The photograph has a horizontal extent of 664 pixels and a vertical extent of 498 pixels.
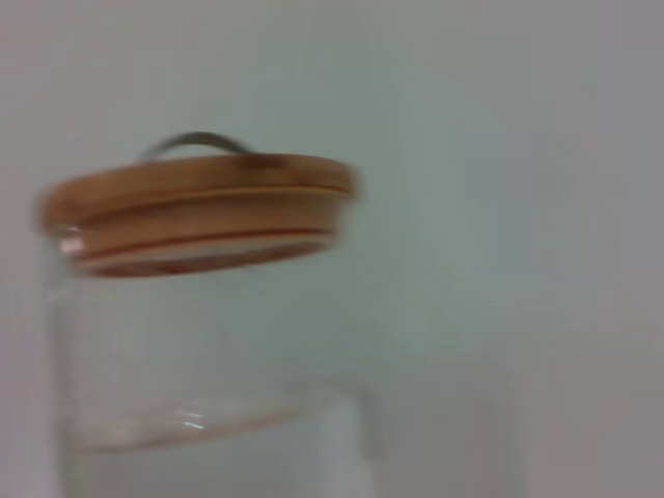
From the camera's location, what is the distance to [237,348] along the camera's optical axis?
35.9cm

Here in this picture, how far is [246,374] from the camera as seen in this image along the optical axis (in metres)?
0.358

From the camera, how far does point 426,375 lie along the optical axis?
358 mm

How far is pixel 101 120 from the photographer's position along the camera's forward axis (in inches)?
14.63

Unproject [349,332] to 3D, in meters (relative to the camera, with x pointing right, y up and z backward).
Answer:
(0.006, -0.047, -0.358)

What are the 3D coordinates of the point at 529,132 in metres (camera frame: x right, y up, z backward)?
(0.106, 0.066, -0.351)

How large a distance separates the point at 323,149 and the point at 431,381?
0.480 ft

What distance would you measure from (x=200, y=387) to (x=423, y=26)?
244mm

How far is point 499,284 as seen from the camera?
36.2 cm

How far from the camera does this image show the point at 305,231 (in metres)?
0.260

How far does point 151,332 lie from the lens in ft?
1.183

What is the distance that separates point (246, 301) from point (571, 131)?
203 mm

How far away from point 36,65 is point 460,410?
0.318 metres

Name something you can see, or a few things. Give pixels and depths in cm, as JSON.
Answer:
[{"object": "wooden lid", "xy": [198, 208], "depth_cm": 23.9}]

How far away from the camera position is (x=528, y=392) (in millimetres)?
359

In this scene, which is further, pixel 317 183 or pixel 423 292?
pixel 423 292

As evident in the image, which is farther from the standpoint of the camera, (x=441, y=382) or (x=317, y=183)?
(x=441, y=382)
